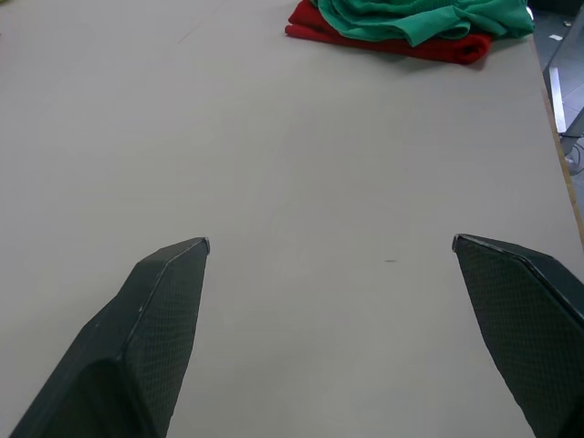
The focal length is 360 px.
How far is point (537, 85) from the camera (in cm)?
35.4
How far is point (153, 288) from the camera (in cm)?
6.6
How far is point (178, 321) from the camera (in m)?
0.076
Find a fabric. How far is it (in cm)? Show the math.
Position in the image: (366, 20)
Edges: (328, 23), (532, 23)
Apparent size = 532 - 328 = 204 px
True size ≈ 21.2 cm
Distance from the camera = focal length × true size / apparent size = 360 × 21.2 / 204 = 37.4 cm
